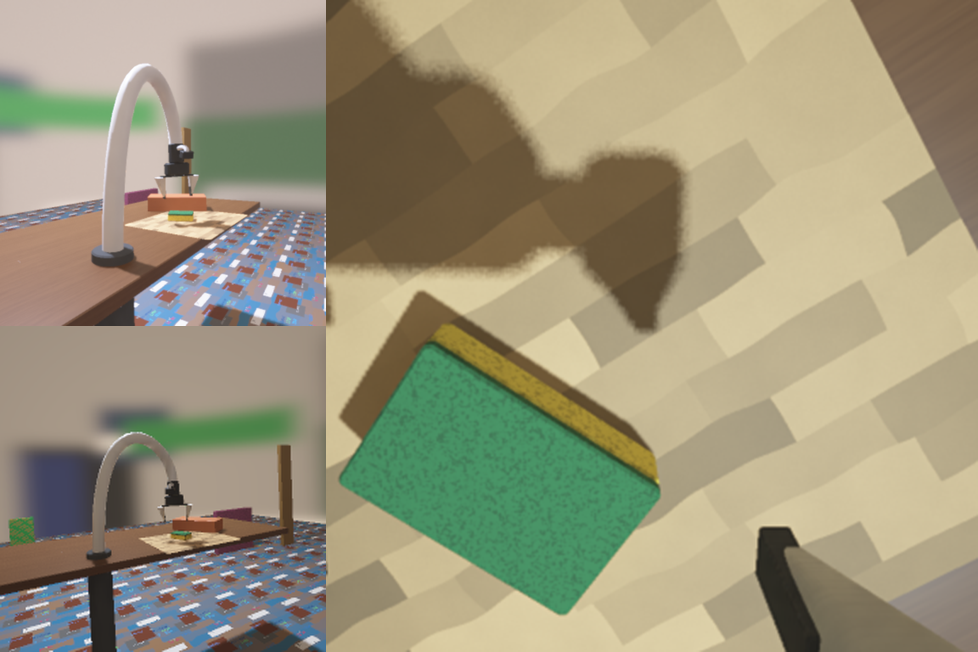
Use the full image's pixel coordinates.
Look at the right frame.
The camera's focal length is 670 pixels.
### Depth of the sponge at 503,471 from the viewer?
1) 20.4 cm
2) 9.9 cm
1)

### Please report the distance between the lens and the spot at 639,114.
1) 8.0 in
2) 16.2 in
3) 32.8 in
1)

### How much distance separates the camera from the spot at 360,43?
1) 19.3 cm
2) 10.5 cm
1)

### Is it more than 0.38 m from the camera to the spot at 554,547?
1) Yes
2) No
2)

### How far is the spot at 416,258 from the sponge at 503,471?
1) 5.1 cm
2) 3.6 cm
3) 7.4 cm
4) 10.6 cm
3)

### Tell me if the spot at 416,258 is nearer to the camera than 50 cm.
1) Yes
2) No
1)

